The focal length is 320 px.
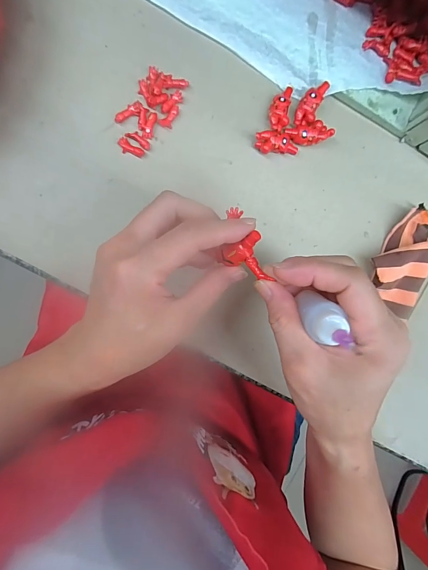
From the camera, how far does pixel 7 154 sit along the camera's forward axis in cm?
27.1

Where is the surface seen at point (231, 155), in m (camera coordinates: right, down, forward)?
(0.016, -0.118, 0.293)

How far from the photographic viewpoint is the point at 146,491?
0.659 feet

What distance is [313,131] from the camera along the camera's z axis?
0.937 ft

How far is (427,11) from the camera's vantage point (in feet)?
0.865

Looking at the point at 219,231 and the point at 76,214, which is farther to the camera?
the point at 76,214

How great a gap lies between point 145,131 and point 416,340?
34.2cm

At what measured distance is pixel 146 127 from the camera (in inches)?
10.99

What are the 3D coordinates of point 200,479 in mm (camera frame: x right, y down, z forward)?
(-9, 136, 224)

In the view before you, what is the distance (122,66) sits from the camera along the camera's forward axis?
0.280 m

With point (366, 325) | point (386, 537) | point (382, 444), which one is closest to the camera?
point (366, 325)

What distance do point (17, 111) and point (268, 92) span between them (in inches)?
8.58

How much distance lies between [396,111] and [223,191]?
6.86 inches

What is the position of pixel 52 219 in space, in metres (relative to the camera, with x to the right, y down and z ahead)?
(-0.143, -0.058, 0.284)

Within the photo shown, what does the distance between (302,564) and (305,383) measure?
0.126 m

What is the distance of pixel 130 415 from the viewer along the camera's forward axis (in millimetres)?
236

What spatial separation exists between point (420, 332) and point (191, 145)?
301mm

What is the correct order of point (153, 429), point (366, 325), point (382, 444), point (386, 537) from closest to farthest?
point (366, 325)
point (153, 429)
point (386, 537)
point (382, 444)

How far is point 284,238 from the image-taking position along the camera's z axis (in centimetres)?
30.5

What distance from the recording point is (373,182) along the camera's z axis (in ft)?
1.016

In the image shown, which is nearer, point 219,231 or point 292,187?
point 219,231

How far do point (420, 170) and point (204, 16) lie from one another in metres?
0.246

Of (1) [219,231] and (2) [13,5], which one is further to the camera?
(2) [13,5]
